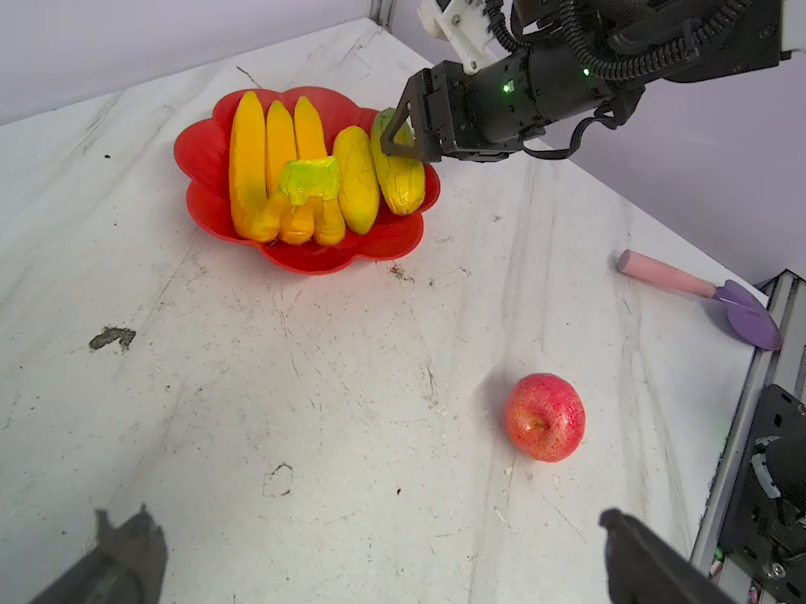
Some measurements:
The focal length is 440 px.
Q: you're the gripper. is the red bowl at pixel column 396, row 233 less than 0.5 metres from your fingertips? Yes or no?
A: Yes.
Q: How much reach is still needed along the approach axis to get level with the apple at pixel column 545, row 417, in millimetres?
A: Approx. 194 millimetres.
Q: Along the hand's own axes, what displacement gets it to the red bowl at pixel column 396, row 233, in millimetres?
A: You'd move 13 millimetres to the right, 62 millimetres down and 354 millimetres forward.
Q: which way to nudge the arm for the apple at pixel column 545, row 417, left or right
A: Confirmed: right.
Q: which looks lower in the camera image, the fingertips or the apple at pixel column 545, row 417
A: In the camera image, the fingertips appear lower than the apple at pixel column 545, row 417.
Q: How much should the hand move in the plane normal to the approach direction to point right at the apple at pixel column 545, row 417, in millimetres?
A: The alignment correction needed for the apple at pixel column 545, row 417 in gripper coordinates is 121 millimetres to the right and 141 millimetres down.
